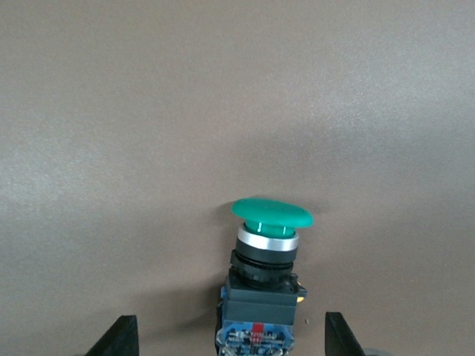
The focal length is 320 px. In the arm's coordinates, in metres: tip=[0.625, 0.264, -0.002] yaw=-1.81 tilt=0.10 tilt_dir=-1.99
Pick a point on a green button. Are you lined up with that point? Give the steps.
Green button: at (270, 217)
Going straight down, the gripper lands at: (233, 320)
Offset right in the image ≈ 0.016 m
Offset up in the image ≈ 0.056 m
Image right, in the arm's axes = (cos(yaw), sin(yaw)) = (cos(-1.81), sin(-1.81)) = (-0.237, -0.972)
Image up, in the arm's axes = (-sin(yaw), cos(yaw)) = (0.972, -0.237)
Move = offset right × image right + offset up × image up = 0.016 × (-0.237, -0.972) + 0.056 × (0.972, -0.237) = (0.051, -0.029) m
New position = tip + move = (0.625, 0.264) + (0.051, -0.029) = (0.676, 0.235) m
Length of the move = √(0.051² + (-0.029)²) = 0.059 m
Lined up (within 0.02 m)? 0.059 ≥ 0.02, so no
